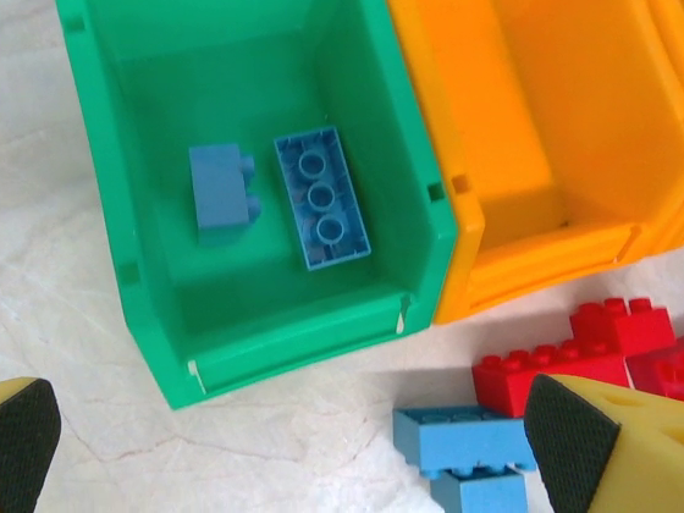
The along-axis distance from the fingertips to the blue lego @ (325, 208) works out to 13.7cm.
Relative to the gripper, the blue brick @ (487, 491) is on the right.
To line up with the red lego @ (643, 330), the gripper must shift right.
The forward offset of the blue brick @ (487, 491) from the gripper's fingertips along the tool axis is 6.9cm.
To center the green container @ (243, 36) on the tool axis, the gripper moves 2.3cm left and 5.0cm up.
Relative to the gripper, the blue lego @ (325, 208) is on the right.
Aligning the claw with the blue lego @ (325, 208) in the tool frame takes 1.7cm right and 2.1cm down.
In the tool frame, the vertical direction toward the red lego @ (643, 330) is down.
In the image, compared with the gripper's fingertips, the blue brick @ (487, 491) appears lower.
